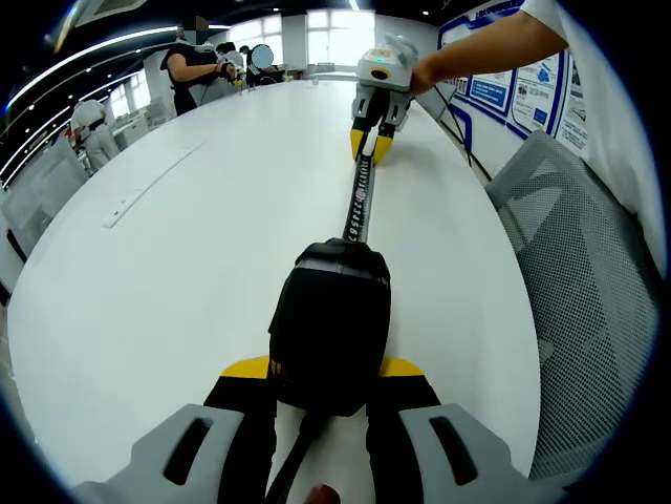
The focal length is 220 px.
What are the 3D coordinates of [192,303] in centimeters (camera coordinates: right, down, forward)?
(-12.0, 4.2, 16.3)

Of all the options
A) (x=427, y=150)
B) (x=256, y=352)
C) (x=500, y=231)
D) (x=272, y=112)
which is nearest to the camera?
(x=256, y=352)

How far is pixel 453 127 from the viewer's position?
8.348 ft

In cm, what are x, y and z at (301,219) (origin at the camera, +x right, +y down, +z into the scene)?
(-3.1, -3.7, 23.2)

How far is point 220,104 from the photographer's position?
82.0cm

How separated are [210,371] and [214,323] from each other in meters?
0.039

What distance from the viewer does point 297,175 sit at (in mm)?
293

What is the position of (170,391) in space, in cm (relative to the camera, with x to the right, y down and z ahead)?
(-12.2, 10.3, 11.1)

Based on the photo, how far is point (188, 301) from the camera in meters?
0.164

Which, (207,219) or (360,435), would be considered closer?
(360,435)

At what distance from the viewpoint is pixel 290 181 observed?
0.284m

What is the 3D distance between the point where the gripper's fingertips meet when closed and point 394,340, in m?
0.054

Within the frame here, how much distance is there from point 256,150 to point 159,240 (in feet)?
0.789

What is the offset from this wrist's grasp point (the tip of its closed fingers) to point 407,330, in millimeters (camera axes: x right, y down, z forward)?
(54, -2, 39)

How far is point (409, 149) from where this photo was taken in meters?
0.377

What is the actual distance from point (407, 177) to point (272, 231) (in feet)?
0.683

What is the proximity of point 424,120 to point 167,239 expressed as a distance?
728 millimetres

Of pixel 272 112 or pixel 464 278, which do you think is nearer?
pixel 464 278

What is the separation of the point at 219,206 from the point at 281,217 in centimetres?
9.0

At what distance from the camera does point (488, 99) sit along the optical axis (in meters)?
1.582

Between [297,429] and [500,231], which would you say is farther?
[500,231]

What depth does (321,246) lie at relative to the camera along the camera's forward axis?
92 mm

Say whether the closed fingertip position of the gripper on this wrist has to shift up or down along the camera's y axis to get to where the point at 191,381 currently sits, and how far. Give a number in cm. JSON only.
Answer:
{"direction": "down", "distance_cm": 3.4}

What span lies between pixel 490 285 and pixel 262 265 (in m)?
0.222

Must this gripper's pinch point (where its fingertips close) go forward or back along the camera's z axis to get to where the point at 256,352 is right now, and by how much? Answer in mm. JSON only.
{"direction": "forward", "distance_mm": 27}

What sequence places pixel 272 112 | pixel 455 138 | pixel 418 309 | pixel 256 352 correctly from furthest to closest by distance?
pixel 455 138
pixel 272 112
pixel 418 309
pixel 256 352

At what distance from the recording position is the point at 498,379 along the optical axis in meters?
0.121
